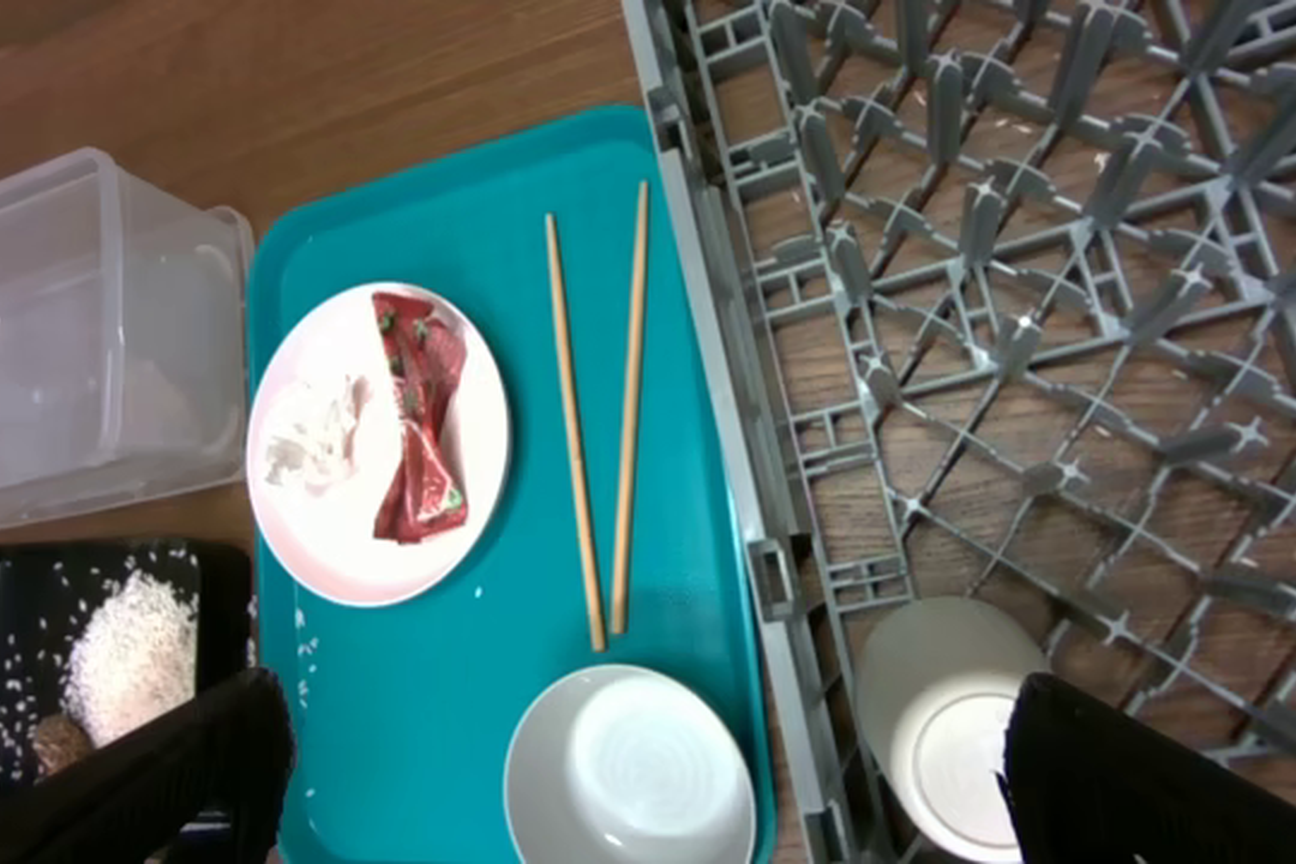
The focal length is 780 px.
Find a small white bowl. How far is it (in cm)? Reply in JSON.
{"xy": [630, 788], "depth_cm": 38.9}
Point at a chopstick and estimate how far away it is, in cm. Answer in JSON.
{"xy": [553, 255], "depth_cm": 43.7}
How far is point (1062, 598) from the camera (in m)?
0.318
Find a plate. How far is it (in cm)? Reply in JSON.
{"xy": [361, 572], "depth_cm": 45.4}
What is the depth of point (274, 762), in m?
0.092
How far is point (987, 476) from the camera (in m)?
0.345
